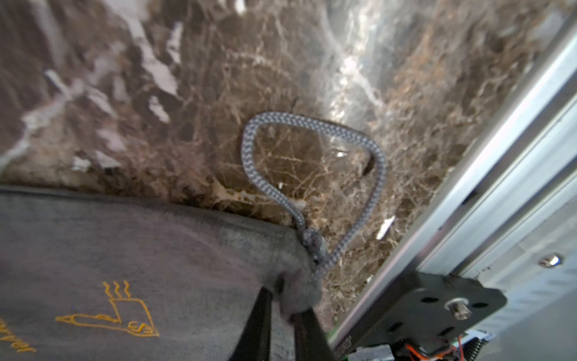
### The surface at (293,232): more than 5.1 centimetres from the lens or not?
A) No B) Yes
B) Yes

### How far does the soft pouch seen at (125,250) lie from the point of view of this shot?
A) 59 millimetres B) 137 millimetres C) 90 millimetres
C) 90 millimetres

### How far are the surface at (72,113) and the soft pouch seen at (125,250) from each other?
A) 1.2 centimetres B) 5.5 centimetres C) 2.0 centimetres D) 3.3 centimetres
B) 5.5 centimetres

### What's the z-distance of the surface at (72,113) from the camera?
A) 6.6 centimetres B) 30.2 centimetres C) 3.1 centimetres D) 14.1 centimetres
A) 6.6 centimetres

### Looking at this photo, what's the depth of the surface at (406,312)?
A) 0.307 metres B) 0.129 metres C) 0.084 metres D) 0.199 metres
B) 0.129 metres

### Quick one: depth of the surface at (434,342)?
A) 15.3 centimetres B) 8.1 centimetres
A) 15.3 centimetres

